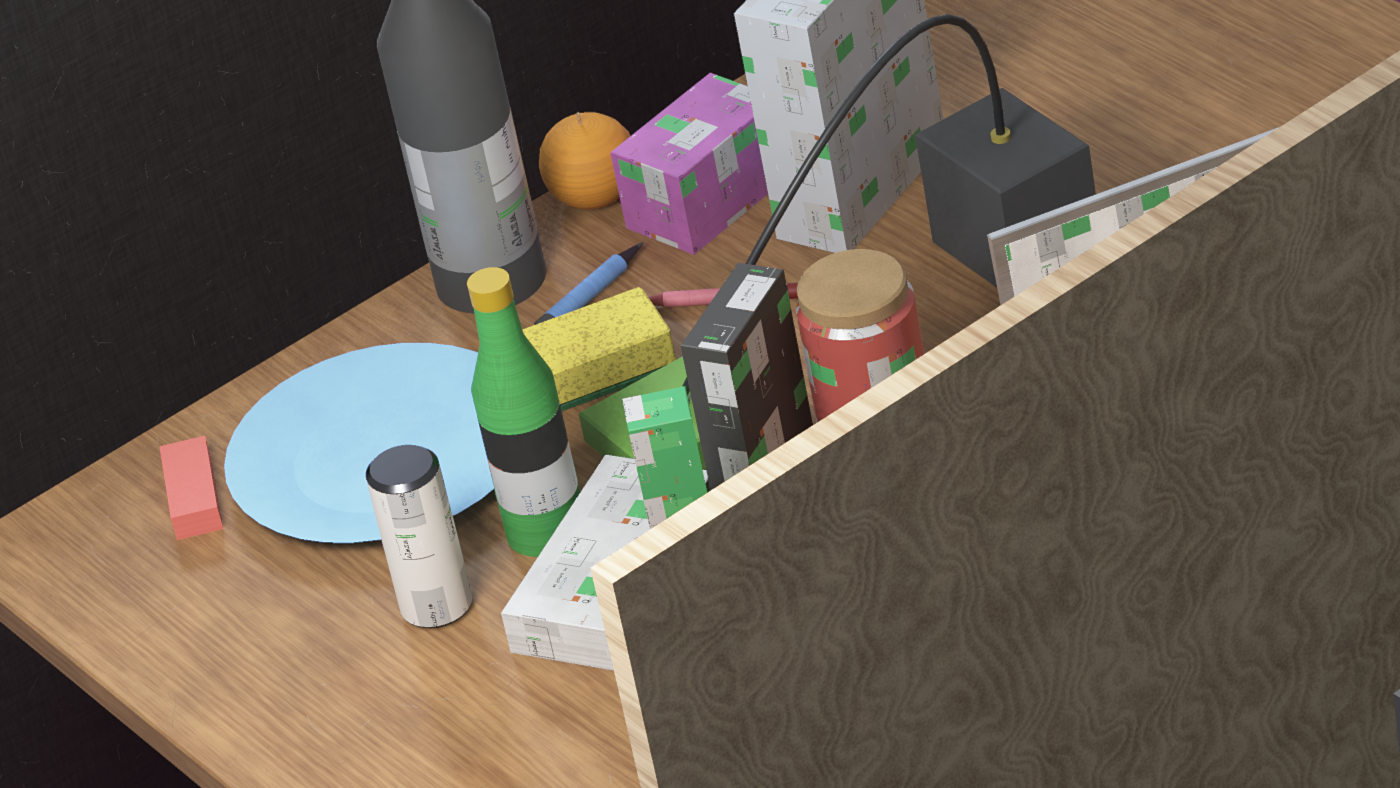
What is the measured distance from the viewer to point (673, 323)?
3887 mm

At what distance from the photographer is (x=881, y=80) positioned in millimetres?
3902

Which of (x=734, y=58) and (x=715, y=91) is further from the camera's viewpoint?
(x=734, y=58)

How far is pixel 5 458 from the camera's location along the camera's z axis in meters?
4.217

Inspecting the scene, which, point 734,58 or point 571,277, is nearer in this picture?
point 571,277

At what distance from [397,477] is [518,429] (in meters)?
0.101

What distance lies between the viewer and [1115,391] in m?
3.011

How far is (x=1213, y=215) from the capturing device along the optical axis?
9.846 feet

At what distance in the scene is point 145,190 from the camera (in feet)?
13.759

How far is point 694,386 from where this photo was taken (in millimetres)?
3600

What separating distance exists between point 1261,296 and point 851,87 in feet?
2.795

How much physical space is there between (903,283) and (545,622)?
0.353m

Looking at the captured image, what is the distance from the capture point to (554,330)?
3840 mm

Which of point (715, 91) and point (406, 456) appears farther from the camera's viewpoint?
point (715, 91)

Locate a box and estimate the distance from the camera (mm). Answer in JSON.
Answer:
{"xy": [692, 166], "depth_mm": 3915}

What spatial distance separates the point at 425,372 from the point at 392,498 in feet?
1.026

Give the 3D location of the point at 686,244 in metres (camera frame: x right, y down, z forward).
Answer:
(-0.010, -0.116, 3.950)

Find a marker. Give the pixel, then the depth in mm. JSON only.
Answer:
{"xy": [592, 284], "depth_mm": 3919}

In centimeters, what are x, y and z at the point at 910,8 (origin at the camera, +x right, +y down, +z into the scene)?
(16.2, -29.7, 391.6)
